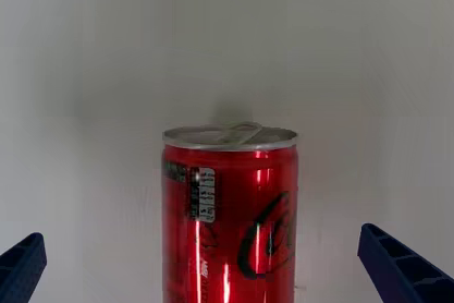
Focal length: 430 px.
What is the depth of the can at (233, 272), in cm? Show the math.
Physical span ~ 4.8 cm
Edges: (162, 272), (294, 272)
Span in the image = 294 - 162 = 132 px
Distance from the camera = focal length * physical span / span in the image = 430 * 4.8 / 132 = 15.6 cm
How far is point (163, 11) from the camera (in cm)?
18.8
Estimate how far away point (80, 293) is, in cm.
20.9
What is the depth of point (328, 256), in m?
0.19
